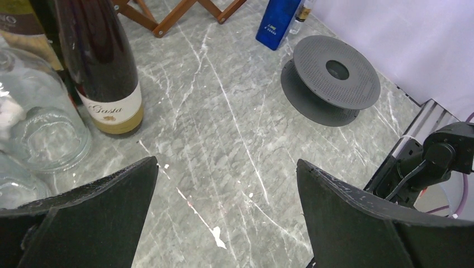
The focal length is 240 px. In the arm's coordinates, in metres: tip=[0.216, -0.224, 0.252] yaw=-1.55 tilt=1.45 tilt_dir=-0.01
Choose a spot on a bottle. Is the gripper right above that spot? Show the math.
Bottle: at (99, 60)
Where the gripper would land: (190, 232)
Offset right in the image ≈ -0.123 m
Offset up in the image ≈ 0.133 m
Image right, in the arm's axes = (cos(yaw), sin(yaw)) = (cos(-1.55), sin(-1.55)) = (0.021, -1.000)
Image up, in the arm's axes = (-sin(yaw), cos(yaw)) = (1.000, 0.021)
Move = offset right * image right + offset up * image up = -0.123 * (0.021, -1.000) + 0.133 * (1.000, 0.021) = (0.130, 0.126) m
Goal = tip + move = (0.216, -0.224) + (0.130, 0.126) = (0.346, -0.098) m
Length of the move = sqrt(0.130^2 + 0.126^2) = 0.181 m
Lined up (within 0.02 m)? 0.181 >= 0.02, so no
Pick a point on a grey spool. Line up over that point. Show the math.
Grey spool: at (336, 72)
Where the gripper would land: (190, 232)
Offset right in the image ≈ 0.268 m
Offset up in the image ≈ 0.321 m
Image right, in the arm's axes = (cos(yaw), sin(yaw)) = (cos(-1.55), sin(-1.55)) = (0.021, -1.000)
Image up, in the arm's axes = (-sin(yaw), cos(yaw)) = (1.000, 0.021)
Move = offset right * image right + offset up * image up = 0.268 * (0.021, -1.000) + 0.321 * (1.000, 0.021) = (0.327, -0.261) m
Goal = tip + move = (0.216, -0.224) + (0.327, -0.261) = (0.543, -0.485) m
Length of the move = sqrt(0.327^2 + (-0.261)^2) = 0.418 m
Lined up before moving (within 0.02 m)? 0.418 >= 0.02, so no
